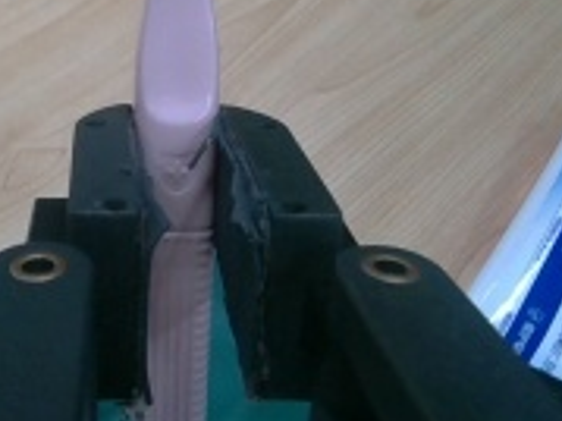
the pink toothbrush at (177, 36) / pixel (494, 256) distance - 22.3 centimetres
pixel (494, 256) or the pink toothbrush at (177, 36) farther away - Pixel (494, 256)
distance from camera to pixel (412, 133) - 33.2 centimetres
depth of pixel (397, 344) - 6.9 centimetres
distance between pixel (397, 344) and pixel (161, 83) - 4.4 centimetres
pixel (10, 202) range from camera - 25.2 centimetres
